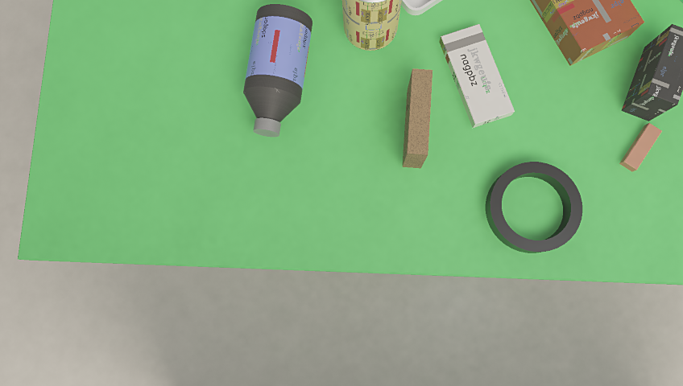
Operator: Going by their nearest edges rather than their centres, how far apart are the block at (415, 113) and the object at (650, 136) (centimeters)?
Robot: 22.8
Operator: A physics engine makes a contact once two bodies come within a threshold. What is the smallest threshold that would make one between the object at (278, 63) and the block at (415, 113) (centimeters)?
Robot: 12.0
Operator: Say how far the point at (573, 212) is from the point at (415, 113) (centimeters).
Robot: 20.8
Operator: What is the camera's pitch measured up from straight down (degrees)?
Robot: 10
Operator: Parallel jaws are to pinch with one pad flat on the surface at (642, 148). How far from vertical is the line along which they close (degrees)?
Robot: 0
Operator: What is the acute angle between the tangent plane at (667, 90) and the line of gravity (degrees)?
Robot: 90
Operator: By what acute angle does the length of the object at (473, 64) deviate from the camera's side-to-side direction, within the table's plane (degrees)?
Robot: 72
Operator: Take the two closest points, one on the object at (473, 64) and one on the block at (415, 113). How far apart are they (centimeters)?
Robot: 3.7
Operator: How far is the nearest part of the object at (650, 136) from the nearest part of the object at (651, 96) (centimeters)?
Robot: 0.7
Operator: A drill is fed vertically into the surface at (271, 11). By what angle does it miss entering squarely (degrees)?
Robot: 16
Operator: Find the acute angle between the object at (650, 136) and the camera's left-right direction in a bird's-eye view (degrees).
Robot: 54
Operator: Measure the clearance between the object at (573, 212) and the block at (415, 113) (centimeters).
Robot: 8.2
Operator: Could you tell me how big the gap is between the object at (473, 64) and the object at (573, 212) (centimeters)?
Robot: 6.1
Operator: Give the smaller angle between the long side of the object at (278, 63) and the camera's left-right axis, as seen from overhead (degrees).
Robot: 82
